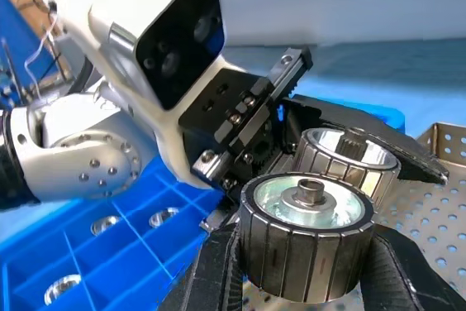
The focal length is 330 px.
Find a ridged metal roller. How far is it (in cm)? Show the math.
Position in the image: (307, 223)
Endpoints: (240, 231), (369, 244)
Size in pixels = sqrt((369 - 240)^2 + (244 - 231)^2) = 130 px
Actual size: about 3.2 cm
Depth = focal length * actual size / size in pixels = 330 * 3.2 / 130 = 8.1 cm
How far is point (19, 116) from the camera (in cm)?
18.3
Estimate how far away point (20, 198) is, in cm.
18.5
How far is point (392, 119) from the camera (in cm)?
28.2
